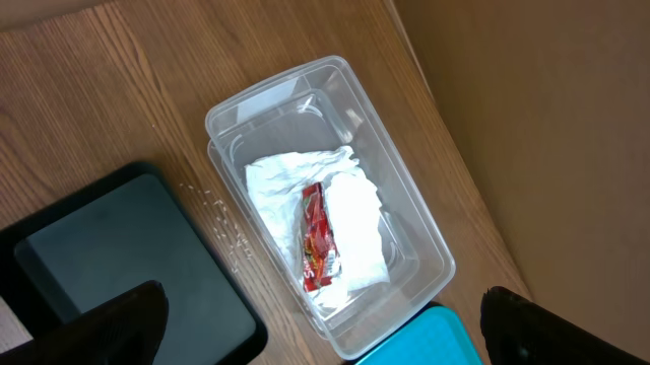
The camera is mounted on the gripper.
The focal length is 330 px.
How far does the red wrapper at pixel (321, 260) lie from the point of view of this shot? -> around 0.410 metres
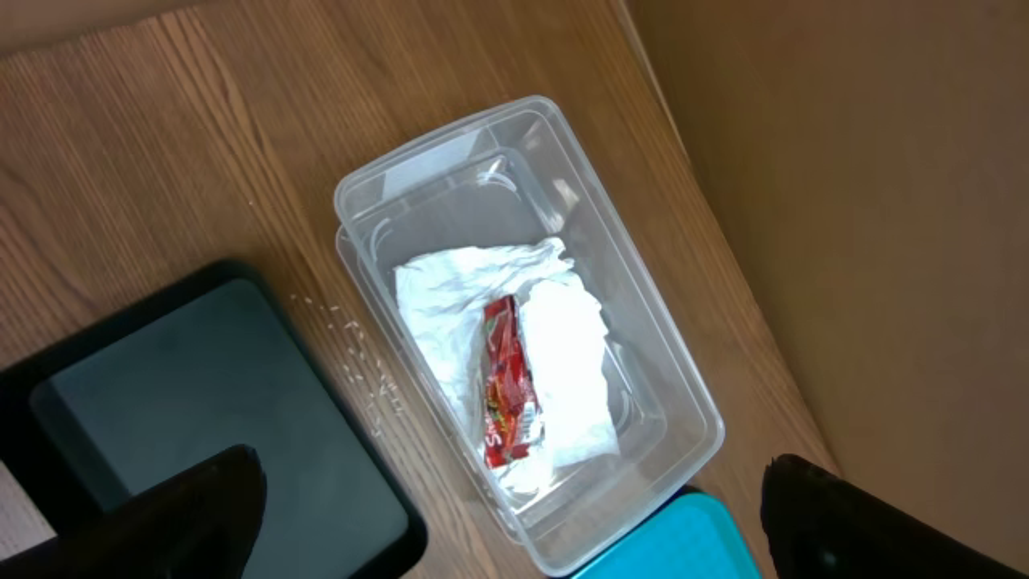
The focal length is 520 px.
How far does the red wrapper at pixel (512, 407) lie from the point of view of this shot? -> around 0.413 metres
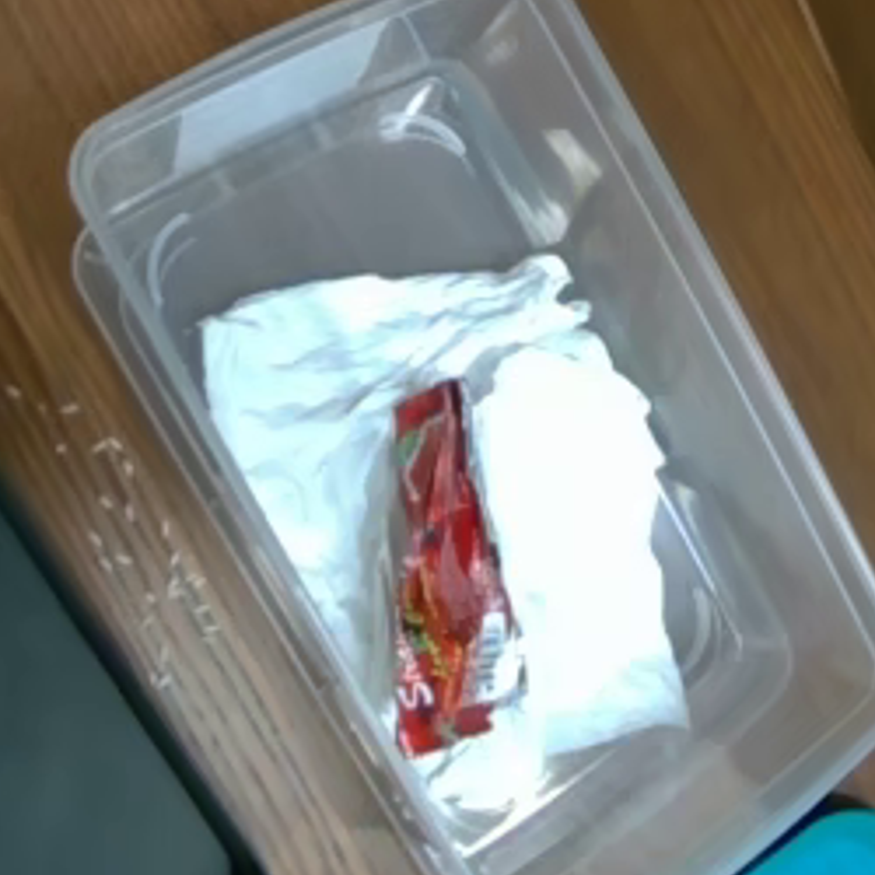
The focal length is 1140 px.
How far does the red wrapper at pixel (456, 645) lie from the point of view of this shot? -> around 0.412 metres
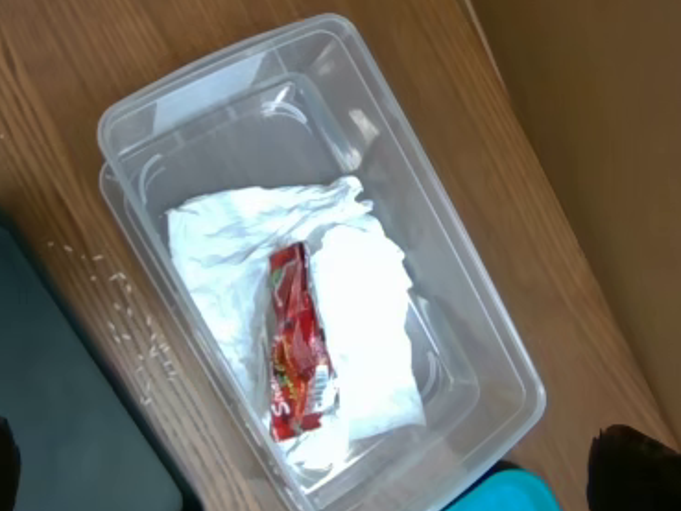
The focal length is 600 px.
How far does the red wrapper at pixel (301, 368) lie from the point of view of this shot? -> around 0.413 metres
